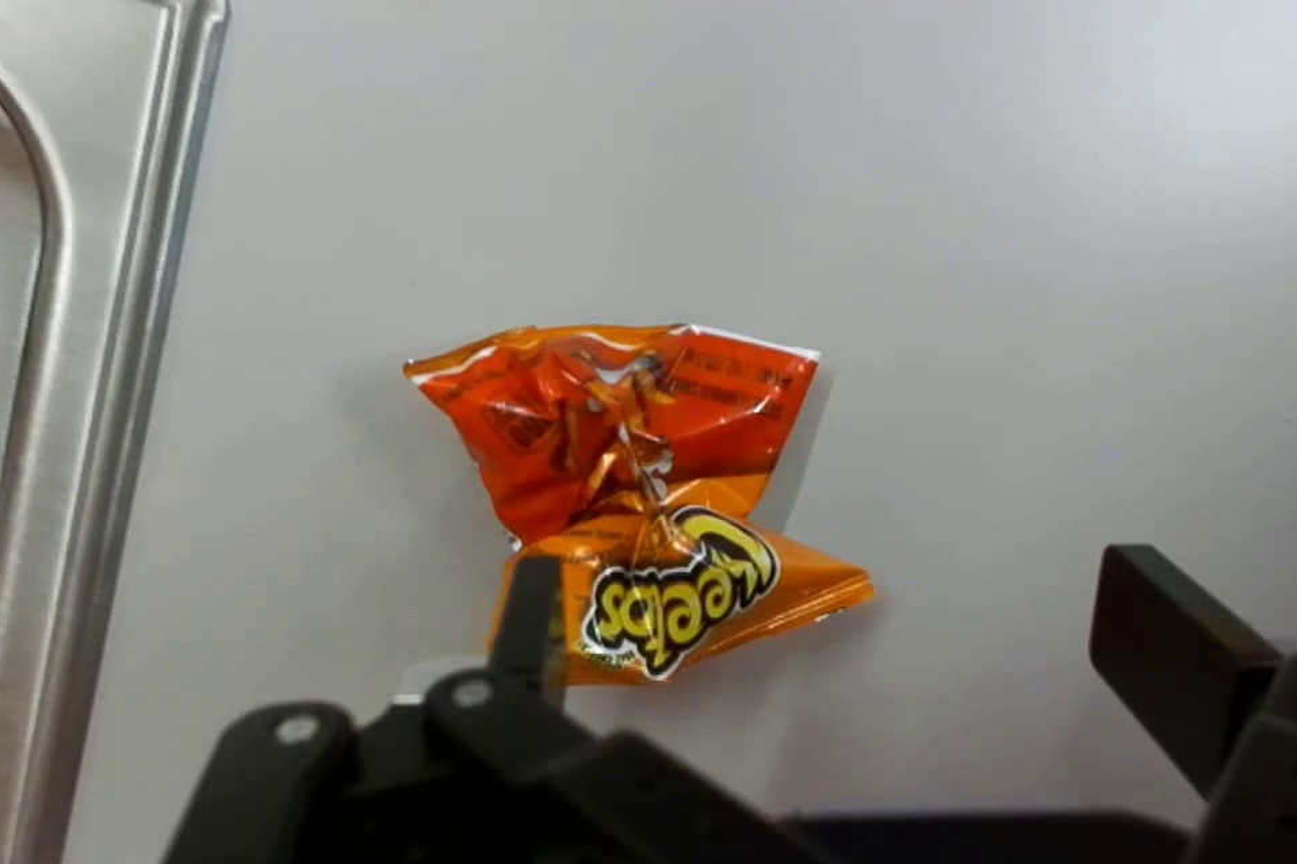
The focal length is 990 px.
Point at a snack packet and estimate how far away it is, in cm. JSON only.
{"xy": [619, 421], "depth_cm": 28.3}
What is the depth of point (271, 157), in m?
0.277
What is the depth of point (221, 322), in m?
0.286
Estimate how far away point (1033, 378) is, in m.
0.321
